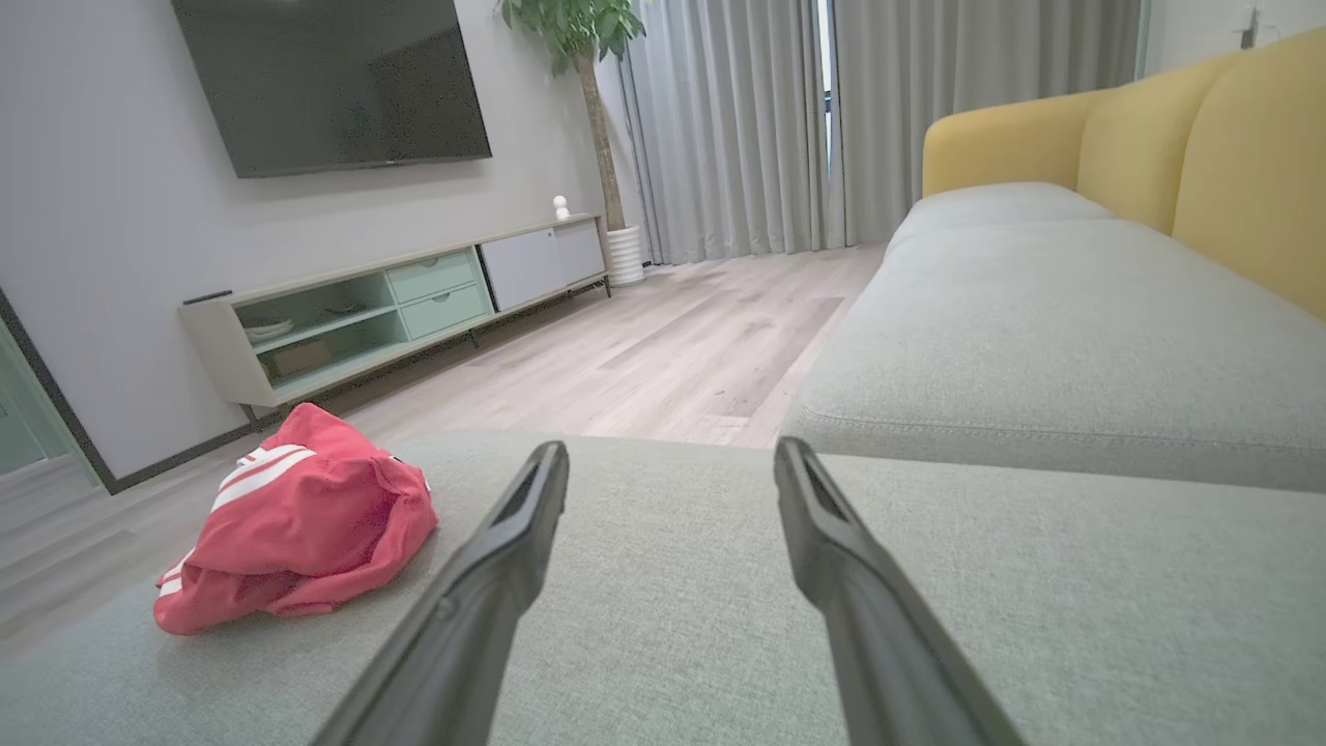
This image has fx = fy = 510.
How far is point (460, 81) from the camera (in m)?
2.377
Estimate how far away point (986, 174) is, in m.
2.149
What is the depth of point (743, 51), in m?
3.110
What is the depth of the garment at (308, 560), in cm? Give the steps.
Actual size ≈ 9.7 cm
Endpoints: (214, 500), (361, 594)
Size in the image = √((361 - 214)² + (594 - 500)²) = 174 px
Depth = focal length × actual size / size in the image = 510 × 9.7 / 174 = 28.4 cm
